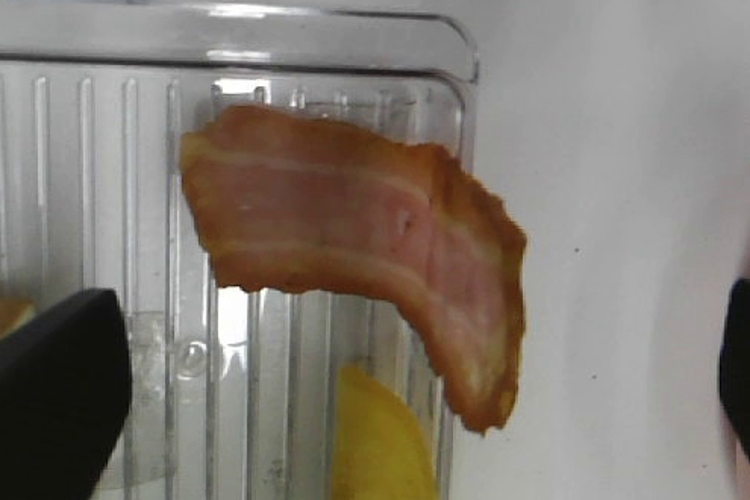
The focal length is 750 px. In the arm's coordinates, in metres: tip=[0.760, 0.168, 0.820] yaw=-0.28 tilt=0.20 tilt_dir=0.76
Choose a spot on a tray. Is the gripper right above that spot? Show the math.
Tray: pixel (76, 91)
Spot straight below the gripper: (393, 214)
Offset right in the picture ≈ -0.081 m
Offset up in the picture ≈ 0.028 m
Picture right, in the arm's axes = (cos(yaw), sin(yaw)) = (cos(-0.28), sin(-0.28)) = (0.961, -0.276)
Picture up, in the arm's axes = (-sin(yaw), cos(yaw)) = (0.276, 0.961)
Move = offset right × picture right + offset up × picture up = -0.081 × (0.961, -0.276) + 0.028 × (0.276, 0.961) = (-0.070, 0.049) m
Goal = tip + move = (0.760, 0.168) + (-0.070, 0.049) = (0.690, 0.217) m
Distance to move = √((-0.070)² + 0.049²) = 0.085 m
Lined up (within 0.02 m)? 0.085 ≥ 0.02, so no
